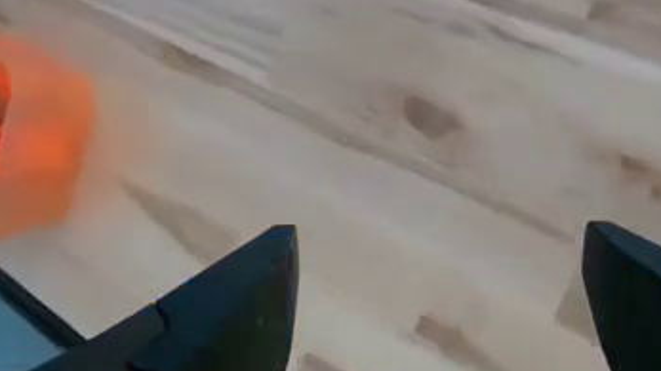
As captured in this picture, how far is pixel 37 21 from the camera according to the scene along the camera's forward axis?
19.34 inches

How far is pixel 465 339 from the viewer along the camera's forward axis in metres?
0.326

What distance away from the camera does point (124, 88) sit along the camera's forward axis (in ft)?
1.464

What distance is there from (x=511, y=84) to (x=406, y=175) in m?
0.075

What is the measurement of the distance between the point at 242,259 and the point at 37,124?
1.247ft

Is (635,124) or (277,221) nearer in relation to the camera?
(635,124)

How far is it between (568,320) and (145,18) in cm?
33.2

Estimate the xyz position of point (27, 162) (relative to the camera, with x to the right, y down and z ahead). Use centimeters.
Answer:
(-20.0, -1.6, 43.0)

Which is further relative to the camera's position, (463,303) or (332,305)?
(332,305)

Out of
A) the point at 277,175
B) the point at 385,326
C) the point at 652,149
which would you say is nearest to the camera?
the point at 652,149

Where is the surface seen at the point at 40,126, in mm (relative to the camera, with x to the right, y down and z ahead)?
(-191, -40, 428)

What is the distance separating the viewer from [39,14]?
49.0 centimetres

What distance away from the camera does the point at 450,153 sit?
12.73 inches

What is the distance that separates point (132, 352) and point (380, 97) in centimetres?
28.8

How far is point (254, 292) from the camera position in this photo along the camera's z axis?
0.084 m

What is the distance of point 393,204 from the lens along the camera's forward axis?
34.3cm

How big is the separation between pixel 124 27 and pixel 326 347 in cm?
26.1

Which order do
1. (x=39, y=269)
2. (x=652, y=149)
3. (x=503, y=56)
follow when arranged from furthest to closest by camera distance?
(x=39, y=269) > (x=503, y=56) > (x=652, y=149)

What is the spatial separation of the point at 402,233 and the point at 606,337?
24.6 cm

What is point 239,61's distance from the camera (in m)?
0.392

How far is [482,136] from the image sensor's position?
0.314 metres

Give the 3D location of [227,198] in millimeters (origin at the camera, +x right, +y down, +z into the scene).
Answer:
(-64, 8, 404)

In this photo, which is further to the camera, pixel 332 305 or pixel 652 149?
pixel 332 305
